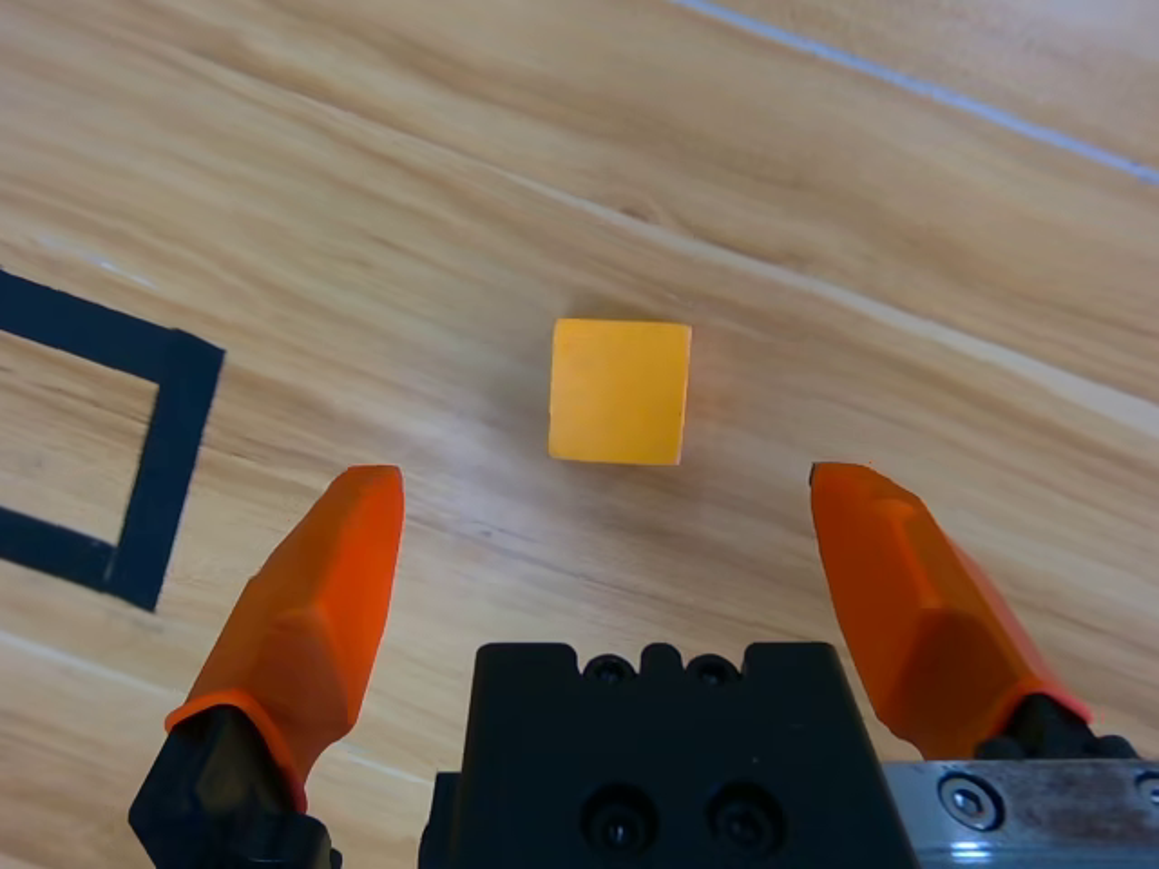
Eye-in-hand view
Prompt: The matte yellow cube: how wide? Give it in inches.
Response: 1.5 inches

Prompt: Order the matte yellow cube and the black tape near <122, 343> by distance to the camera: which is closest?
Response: the matte yellow cube

